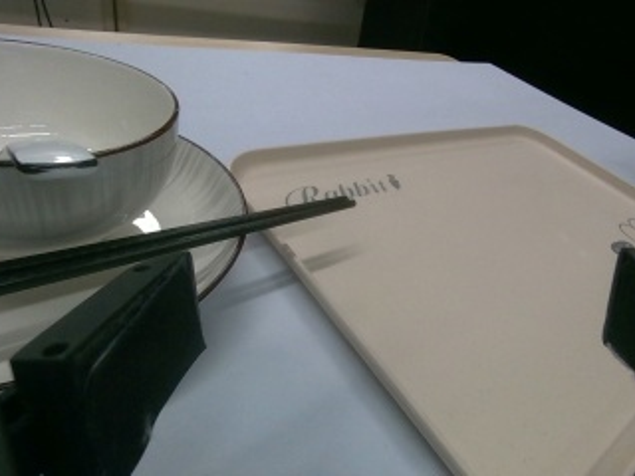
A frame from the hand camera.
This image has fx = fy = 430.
<question>Please report the distance between the lens and the tray at <431, 282>. No need to be exact.</question>
<answer>10 inches</answer>
<question>The spot at <501, 205> is how far from the camera? No need to be exact.</question>
<answer>13 inches</answer>
<question>Please tell me whether the spot at <483, 26> or the spot at <366, 106> is farther from the camera.</question>
<answer>the spot at <483, 26></answer>
<question>Depth of the spot at <429, 328> from the viewer? No need to be exact.</question>
<answer>8 inches</answer>
<question>I need to know which of the spot at <358, 110> and the spot at <72, 137> is farther from the camera.</question>
<answer>the spot at <358, 110></answer>
<question>What's the distance from my viewpoint to the spot at <58, 123>? No need to be exact.</question>
<answer>9 inches</answer>
